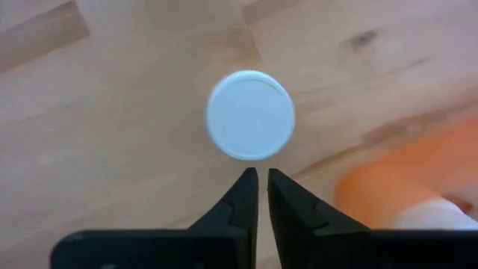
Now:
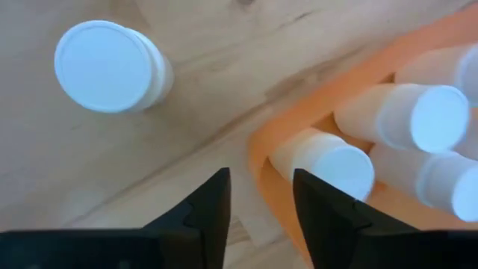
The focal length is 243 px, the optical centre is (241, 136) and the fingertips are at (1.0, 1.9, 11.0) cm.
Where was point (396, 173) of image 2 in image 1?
out of view
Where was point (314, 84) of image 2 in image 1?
[416, 134]
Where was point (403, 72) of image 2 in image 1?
out of view
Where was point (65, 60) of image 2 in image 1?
[217, 108]
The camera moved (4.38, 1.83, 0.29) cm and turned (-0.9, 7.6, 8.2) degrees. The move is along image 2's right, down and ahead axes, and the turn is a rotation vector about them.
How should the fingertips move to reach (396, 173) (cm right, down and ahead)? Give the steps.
Same point in image 1: out of view, so can't triangulate
Estimated depth ≈ 17.3 cm
Right of the camera ≈ 11.2 cm
Down from the camera ≈ 2.7 cm
Offset = (right, down, depth) - fingertips = (11.2, 2.7, 17.3) - (1.0, 1.9, 11.0) = (10.2, 0.8, 6.3) cm
Between the fingers? no
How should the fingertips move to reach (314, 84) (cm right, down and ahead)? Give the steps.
Same point in image 1: (416, 134)
Lens distortion: small
Corrected for the turn = (416, 134) rotated by (0.9, -7.6, -8.2) degrees = (369, 110)
Shift in x = 369 - 314 = 55 px
Pixels from centre = 369 - 241 = 128 px
Depth = (focal length × move right - pixels from centre × move ahead) / shift = (243 × 4.38 - 128 × 0.29) / 55 = (1064.34 - 37.12) / 55 = 1027.22 / 55 = 18.7 cm
Right of the camera = (x - centre x) × depth / focal length = (314 - 241) × 18.7 / 243 = 5.6 cm
Down from the camera = (y - centre y) × depth / focal length = (84 - 136) × 18.7 / 243 = -4.0 cm
Offset = (right, down, depth) - fingertips = (5.6, -4.0, 18.7) - (1.0, 1.9, 11.0) = (4.6, -5.9, 7.7) cm
Between the fingers? no
